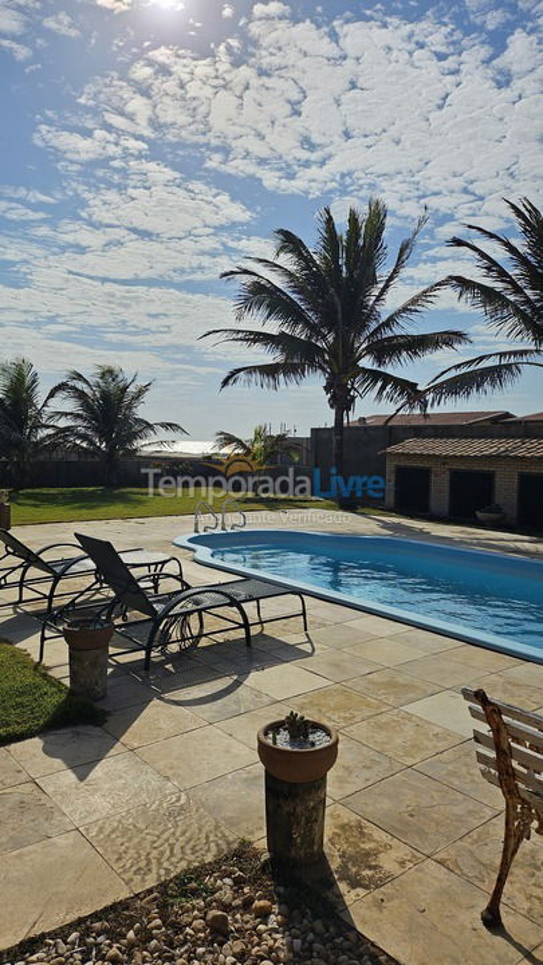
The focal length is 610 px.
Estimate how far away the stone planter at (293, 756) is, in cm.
286.7
